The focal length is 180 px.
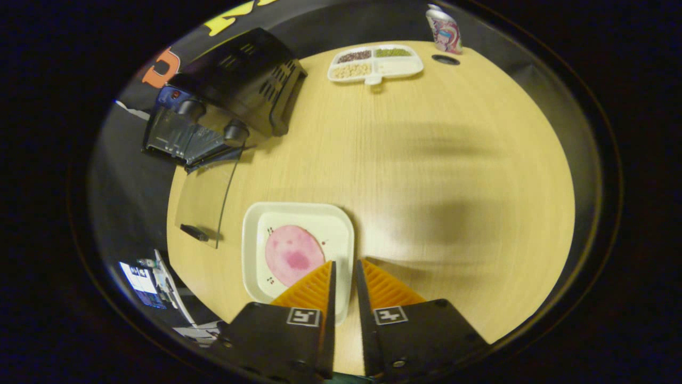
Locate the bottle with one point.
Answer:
[443,26]

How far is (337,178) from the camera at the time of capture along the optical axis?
18.3cm

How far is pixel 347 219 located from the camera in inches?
5.95

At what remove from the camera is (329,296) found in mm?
90

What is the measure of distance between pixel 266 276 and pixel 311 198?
129 millimetres

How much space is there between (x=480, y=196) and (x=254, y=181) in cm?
28.3

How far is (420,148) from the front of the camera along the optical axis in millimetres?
158

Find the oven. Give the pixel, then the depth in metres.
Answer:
(235,101), 0.138 metres

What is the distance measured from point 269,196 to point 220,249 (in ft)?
0.538

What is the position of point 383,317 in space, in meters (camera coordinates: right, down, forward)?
(0.020, 0.065, 0.060)

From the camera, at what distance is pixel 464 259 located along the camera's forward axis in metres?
0.119

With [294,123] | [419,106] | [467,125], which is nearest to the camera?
[467,125]

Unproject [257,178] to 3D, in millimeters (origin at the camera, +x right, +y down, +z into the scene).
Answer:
(-126, -29, 231)

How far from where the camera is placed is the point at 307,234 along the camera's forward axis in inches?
6.76

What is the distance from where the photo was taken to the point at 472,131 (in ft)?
0.453

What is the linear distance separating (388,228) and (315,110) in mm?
207

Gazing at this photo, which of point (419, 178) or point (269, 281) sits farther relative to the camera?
point (269, 281)

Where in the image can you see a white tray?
[256,234]

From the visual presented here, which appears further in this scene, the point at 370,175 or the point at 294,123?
the point at 294,123

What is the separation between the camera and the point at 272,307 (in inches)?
2.60
